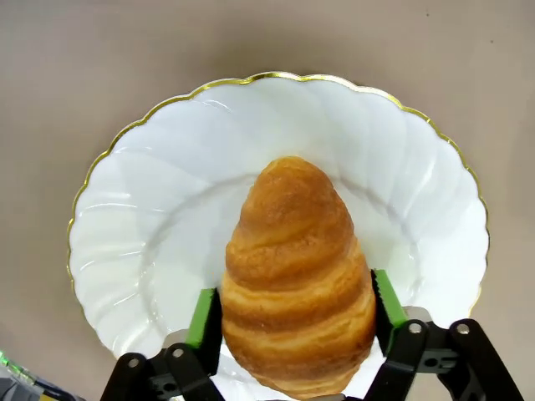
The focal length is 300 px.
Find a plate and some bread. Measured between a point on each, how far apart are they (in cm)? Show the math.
Plate: at (159, 202), depth: about 11.9 cm
Bread: at (298, 298), depth: about 10.2 cm
Gap across the image: about 6.5 cm
Depth gap = 11.9 - 10.2 = 1.7 cm
Distance = sqrt(gap across the image^2 + depth gap^2) = sqrt(6.5^2 + 1.7^2) = 6.7 cm
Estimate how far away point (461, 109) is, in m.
0.111
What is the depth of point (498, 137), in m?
0.116
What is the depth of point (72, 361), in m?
0.199
